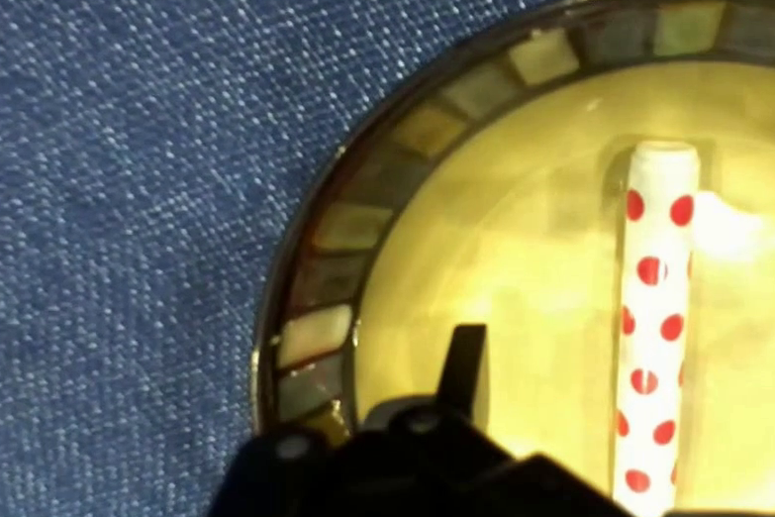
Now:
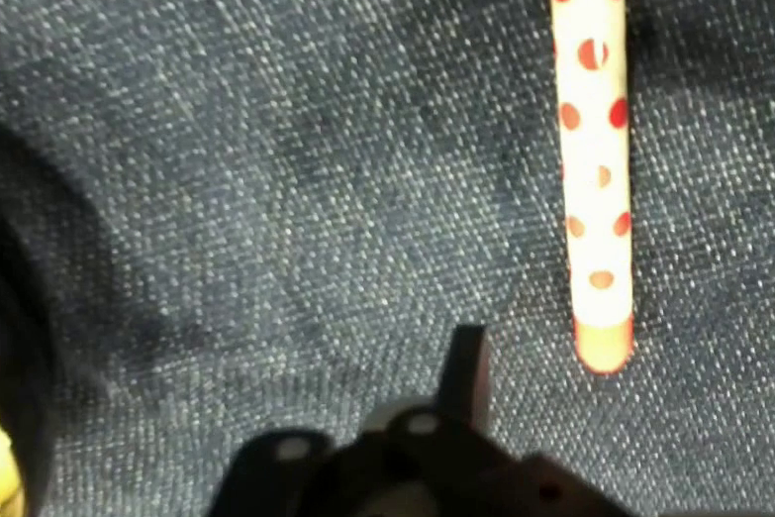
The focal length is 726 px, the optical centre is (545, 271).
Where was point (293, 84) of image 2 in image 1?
out of view
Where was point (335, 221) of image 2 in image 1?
out of view
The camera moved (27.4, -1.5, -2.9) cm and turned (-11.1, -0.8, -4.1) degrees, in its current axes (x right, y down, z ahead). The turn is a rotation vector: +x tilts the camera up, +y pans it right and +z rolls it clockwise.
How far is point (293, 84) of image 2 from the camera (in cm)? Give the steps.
In image 1: out of view, so can't triangulate
Estimated depth: about 19.6 cm
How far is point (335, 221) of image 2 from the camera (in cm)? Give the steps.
In image 1: out of view, so can't triangulate
Estimated depth: about 21.8 cm
